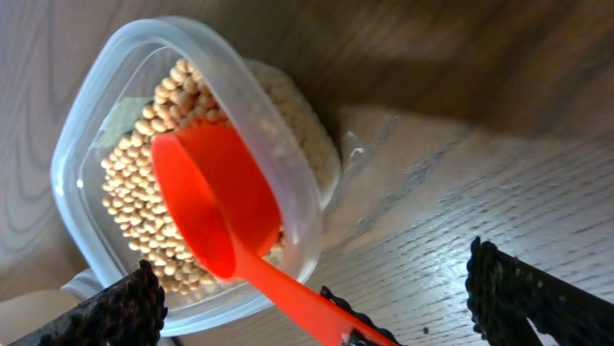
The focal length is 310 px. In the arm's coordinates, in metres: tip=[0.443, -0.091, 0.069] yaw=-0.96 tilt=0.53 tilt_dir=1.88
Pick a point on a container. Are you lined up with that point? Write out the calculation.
Container: at (144, 48)
Where the gripper would land: (303, 285)
Gap right in the image ≈ -0.072 m
Gap up in the image ≈ 0.072 m
Image right, in the arm's axes = (cos(yaw), sin(yaw)) = (cos(-0.96), sin(-0.96)) = (0.574, -0.819)
Image up, in the arm's axes = (-sin(yaw), cos(yaw)) = (0.819, 0.574)
Move = gap right × image right + gap up × image up = -0.072 × (0.574, -0.819) + 0.072 × (0.819, 0.574) = (0.018, 0.100) m
Goal = tip + move = (0.443, -0.091) + (0.018, 0.100) = (0.461, 0.009) m
Distance to move = √(0.018² + 0.100²) = 0.102 m
Lined up (within 0.02 m)? 0.102 ≥ 0.02, so no
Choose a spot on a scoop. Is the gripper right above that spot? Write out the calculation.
Scoop: at (218, 197)
Where the gripper would land: (303, 285)
Gap right in the image ≈ -0.033 m
Gap up in the image ≈ 0.023 m
Image right, in the arm's axes = (cos(yaw), sin(yaw)) = (cos(-0.96), sin(-0.96)) = (0.574, -0.819)
Image up, in the arm's axes = (-sin(yaw), cos(yaw)) = (0.819, 0.574)
Move = gap right × image right + gap up × image up = -0.033 × (0.574, -0.819) + 0.023 × (0.819, 0.574) = (0.000, 0.040) m
Goal = tip + move = (0.443, -0.091) + (0.000, 0.040) = (0.443, -0.051) m
Distance to move = √(0.000² + 0.040²) = 0.040 m
Lined up (within 0.02 m)? 0.040 ≥ 0.02, so no
